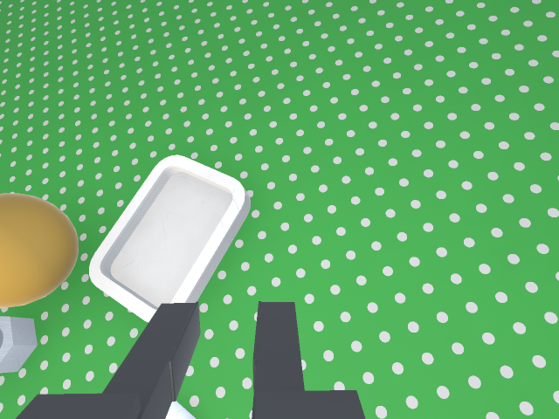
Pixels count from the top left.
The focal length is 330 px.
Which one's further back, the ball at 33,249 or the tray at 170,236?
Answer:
The tray
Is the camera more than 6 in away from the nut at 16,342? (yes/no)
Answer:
Yes
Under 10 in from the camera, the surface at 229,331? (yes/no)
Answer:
Yes
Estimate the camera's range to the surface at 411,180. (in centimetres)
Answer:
Approximately 20.4 cm
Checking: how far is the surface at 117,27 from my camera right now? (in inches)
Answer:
Approximately 12.8 in
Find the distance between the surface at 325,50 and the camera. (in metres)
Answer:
Approximately 0.258 m
